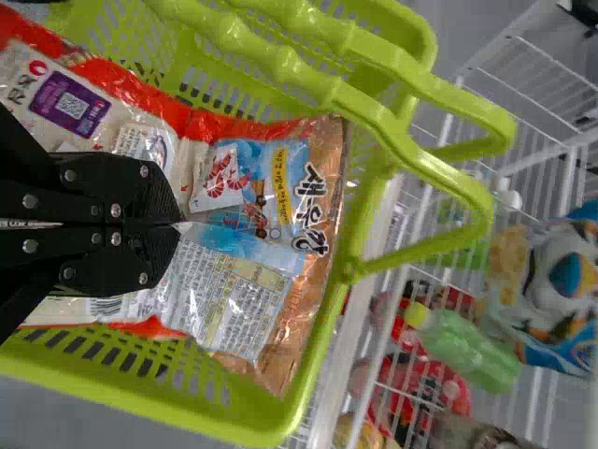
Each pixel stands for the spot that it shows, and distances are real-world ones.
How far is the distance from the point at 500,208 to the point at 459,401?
0.383m

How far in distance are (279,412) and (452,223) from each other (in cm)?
65.0

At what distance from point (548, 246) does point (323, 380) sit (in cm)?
51.7

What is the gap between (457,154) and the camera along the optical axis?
0.706 feet

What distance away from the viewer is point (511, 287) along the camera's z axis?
0.485 m

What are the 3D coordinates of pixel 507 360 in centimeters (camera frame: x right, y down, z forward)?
(25.5, 17.3, 45.5)

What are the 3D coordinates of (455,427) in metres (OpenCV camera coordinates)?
(0.181, 0.243, 0.433)

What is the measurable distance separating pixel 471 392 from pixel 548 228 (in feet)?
1.060

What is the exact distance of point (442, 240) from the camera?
0.605 ft

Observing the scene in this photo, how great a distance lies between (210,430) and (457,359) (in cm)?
32.2

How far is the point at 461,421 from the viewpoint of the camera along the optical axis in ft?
1.424

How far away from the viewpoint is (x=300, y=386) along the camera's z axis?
28.6cm

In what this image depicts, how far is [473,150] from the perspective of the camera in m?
0.200

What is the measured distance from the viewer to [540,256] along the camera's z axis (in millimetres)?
471

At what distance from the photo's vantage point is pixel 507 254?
0.518m

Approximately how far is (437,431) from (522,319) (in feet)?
0.575

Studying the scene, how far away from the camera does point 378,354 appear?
0.469m

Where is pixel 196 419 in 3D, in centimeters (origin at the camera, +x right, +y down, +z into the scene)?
(-7.7, 14.4, 26.5)
